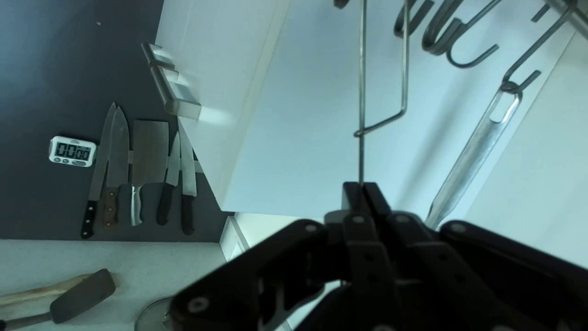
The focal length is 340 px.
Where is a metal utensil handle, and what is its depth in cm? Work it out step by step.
Location: (489, 130)
Endpoints: (462, 150), (483, 163)
Apparent span = √((483 − 462)² + (163 − 150)²) = 25 px
Real span ≈ 1.9 cm
Distance = focal length × real span / apparent span = 340 × 1.9 / 25 = 25.8 cm
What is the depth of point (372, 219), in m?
0.13
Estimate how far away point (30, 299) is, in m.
0.66
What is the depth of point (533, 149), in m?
0.38
